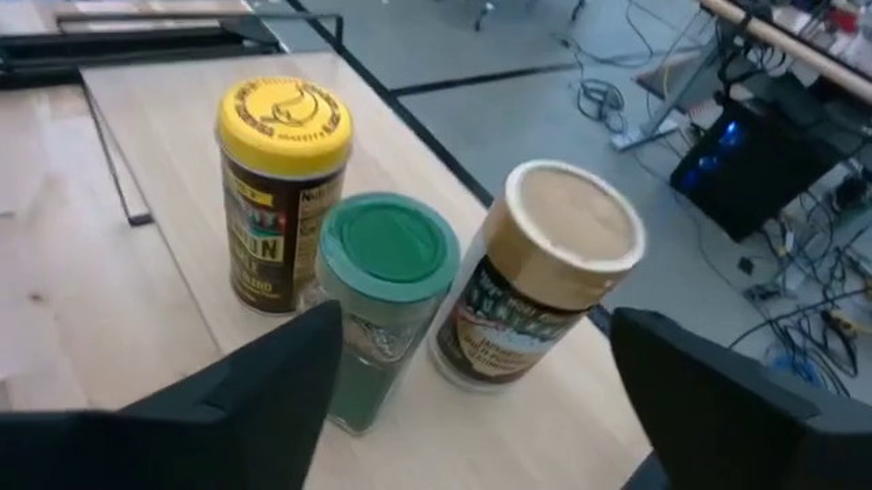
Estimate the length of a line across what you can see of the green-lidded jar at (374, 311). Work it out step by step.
True span: about 3.8 cm
Edges: (318, 282), (422, 336)
Apparent span = sqrt((422 - 318)^2 + (336 - 282)^2) = 117 px
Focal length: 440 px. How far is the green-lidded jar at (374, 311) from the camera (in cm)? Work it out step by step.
Distance from the camera = focal length * true span / apparent span = 440 * 3.8 / 117 = 14.3 cm
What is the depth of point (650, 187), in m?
2.237
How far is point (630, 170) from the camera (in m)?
2.284
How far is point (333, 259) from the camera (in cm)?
13.0
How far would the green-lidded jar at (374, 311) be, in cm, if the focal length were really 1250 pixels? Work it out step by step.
Distance from the camera = focal length * true span / apparent span = 1250 * 3.8 / 117 = 40.6 cm
